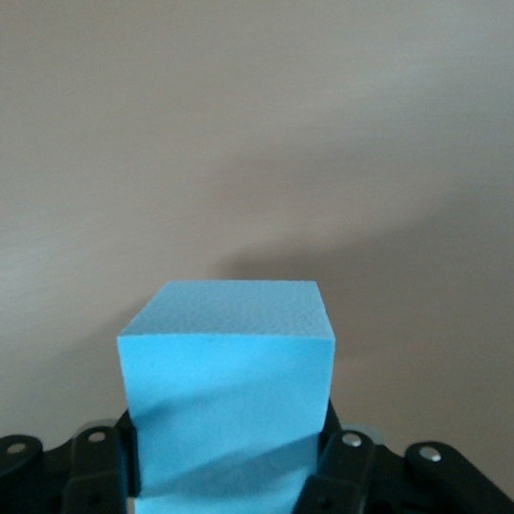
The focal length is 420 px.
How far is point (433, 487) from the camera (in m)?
0.098
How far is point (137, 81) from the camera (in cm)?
20.2
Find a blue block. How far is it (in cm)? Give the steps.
Pixel: (227, 360)
Edges: (127, 397), (328, 397)
Span in pixels = 328 − 127 = 201 px
Physical span ≈ 5.5 cm
Distance = focal length × physical span ÷ span in pixels = 420 × 5.5 ÷ 201 = 11.5 cm
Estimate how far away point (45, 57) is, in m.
0.197
